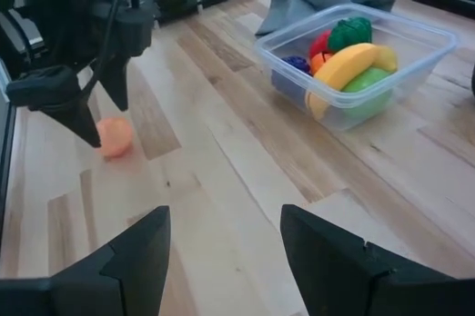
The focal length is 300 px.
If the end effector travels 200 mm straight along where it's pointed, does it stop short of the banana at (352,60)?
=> yes
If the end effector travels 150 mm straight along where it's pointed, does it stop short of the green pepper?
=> yes
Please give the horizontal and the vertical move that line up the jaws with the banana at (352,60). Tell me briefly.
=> Approximately 157 mm right and 51 mm up.
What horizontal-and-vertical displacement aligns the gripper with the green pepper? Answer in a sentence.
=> You'd go 167 mm right and 82 mm up.
